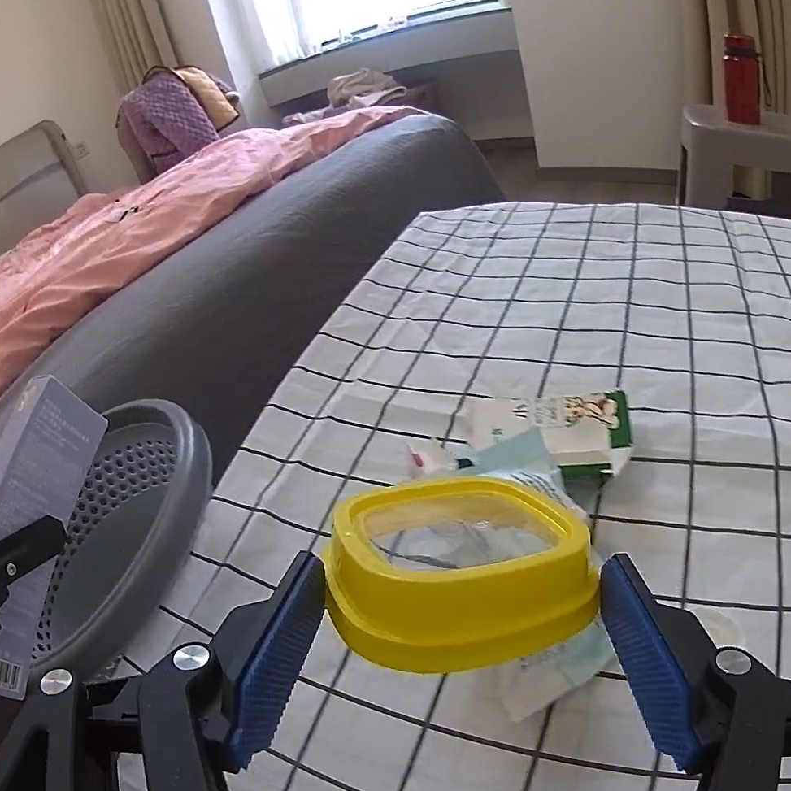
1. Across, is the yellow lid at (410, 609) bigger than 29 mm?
yes
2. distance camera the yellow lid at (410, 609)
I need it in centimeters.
10 cm
